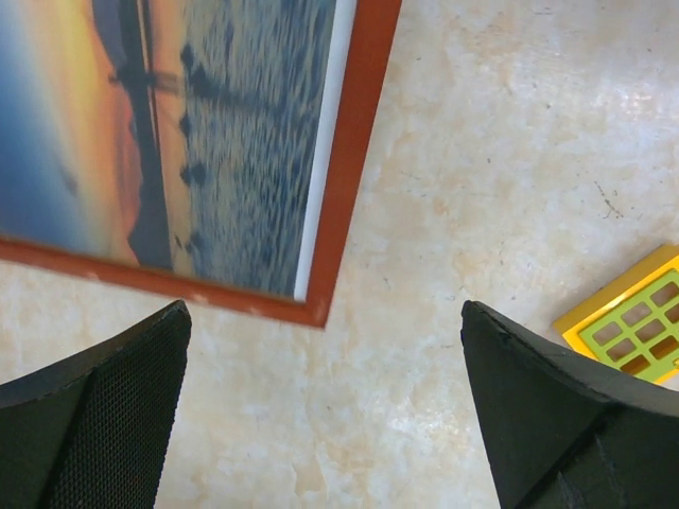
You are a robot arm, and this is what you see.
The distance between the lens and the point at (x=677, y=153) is 32.2 centimeters.
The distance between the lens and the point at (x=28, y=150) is 29.4 centimeters.
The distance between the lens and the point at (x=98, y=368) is 8.8 centimeters.
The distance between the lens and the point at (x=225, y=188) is 29.3 centimeters.
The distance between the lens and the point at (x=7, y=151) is 29.6 centimeters.
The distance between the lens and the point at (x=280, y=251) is 32.1 centimeters.
